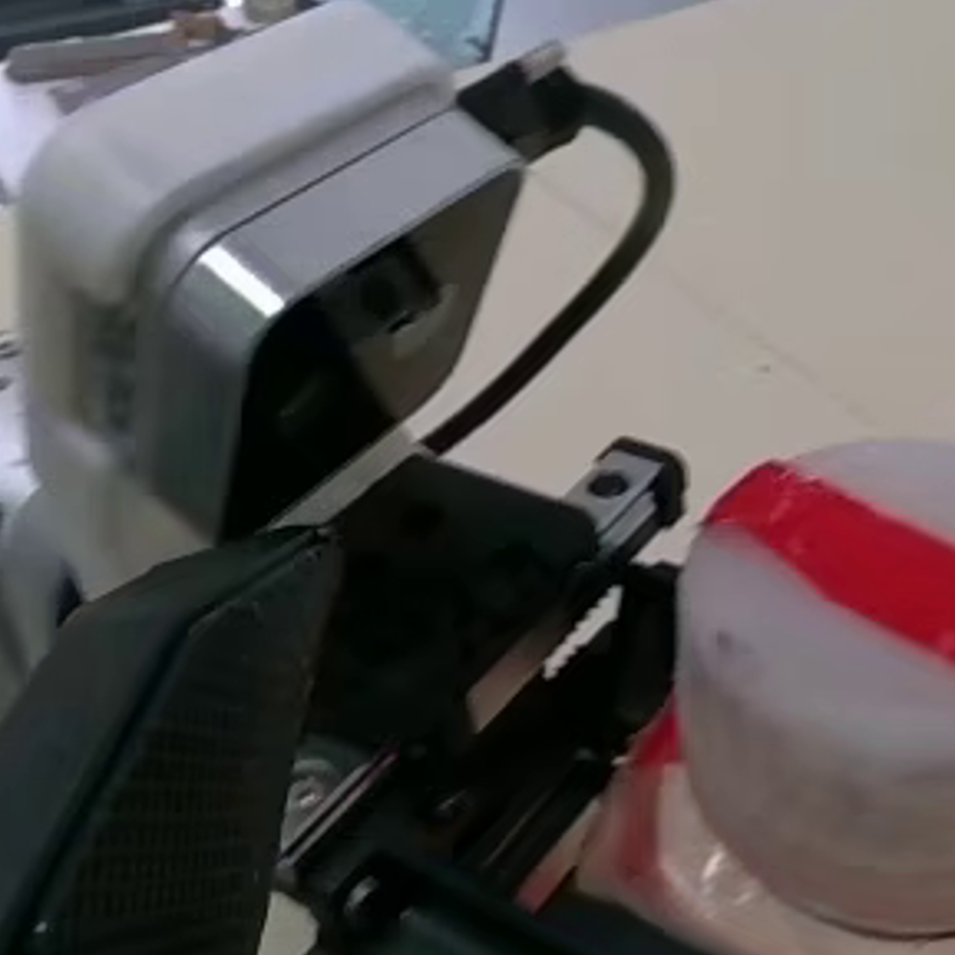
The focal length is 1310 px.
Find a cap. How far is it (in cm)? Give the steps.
Position in the image: (903, 609)
Opposite edges: (895, 933), (915, 444)
Span in the image = √((915 - 895)² + (933 - 444)²) = 489 px
Actual span ≈ 4.3 cm
Distance = focal length × actual span / span in the image = 1310 × 4.3 / 489 = 11.5 cm
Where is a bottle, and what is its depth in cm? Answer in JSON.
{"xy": [887, 804], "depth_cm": 10.2}
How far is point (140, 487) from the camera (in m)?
0.14
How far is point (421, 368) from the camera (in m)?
0.16
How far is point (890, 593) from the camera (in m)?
0.11
